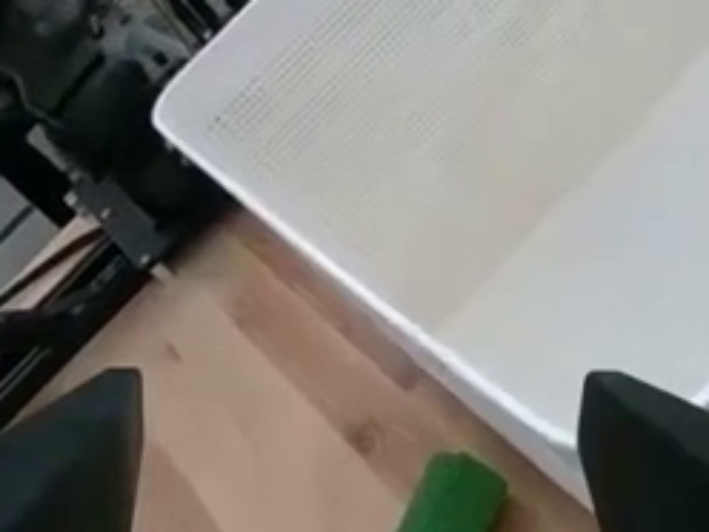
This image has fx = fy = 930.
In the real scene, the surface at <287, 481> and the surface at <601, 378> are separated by 45.0 cm, point to point.
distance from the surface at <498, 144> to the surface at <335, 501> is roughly 21.3 cm
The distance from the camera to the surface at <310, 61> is 44.2 cm.
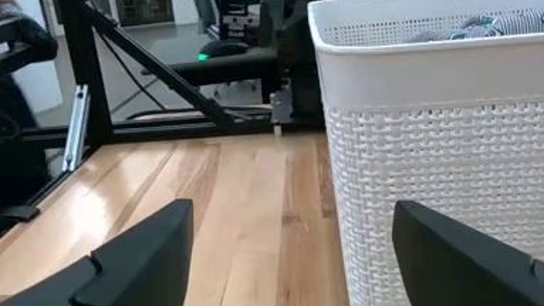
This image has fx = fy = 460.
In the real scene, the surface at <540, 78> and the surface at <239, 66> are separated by 98.2 cm, point to point.
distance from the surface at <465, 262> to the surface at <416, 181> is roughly 12.0 cm
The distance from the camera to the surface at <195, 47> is 130.8 cm.
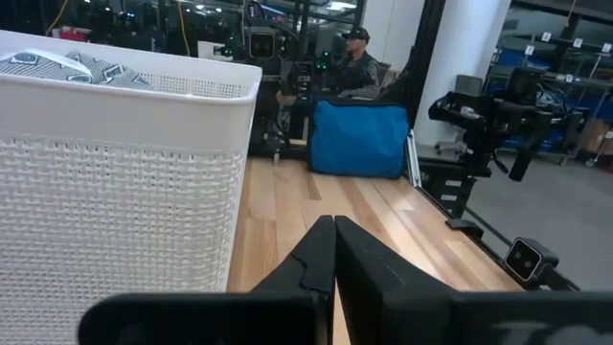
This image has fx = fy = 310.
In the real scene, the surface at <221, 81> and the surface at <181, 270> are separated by 27.5 cm, point to point.
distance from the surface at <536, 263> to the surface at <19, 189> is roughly 50.3 cm
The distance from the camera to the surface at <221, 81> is 38.4 cm.
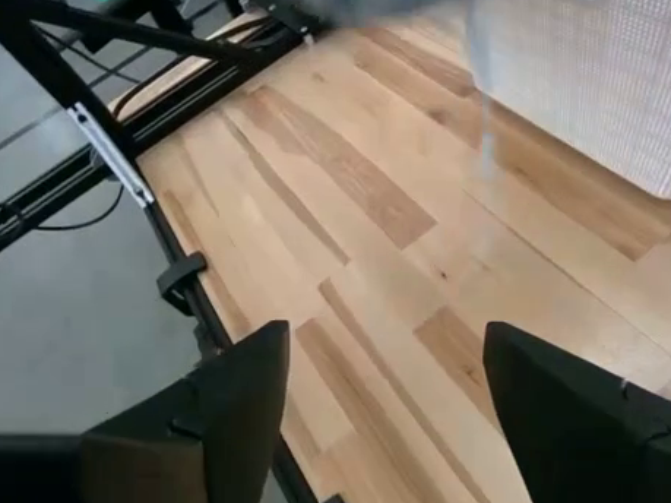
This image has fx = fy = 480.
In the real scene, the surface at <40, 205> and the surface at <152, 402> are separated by 74.0 cm, point to point.
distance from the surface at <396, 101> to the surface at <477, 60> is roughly 11.0 cm
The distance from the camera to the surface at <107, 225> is 204.1 cm.
